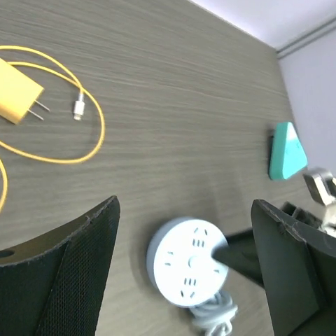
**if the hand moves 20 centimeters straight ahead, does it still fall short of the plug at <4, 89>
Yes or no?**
No.

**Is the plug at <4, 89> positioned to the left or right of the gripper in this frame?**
Left.

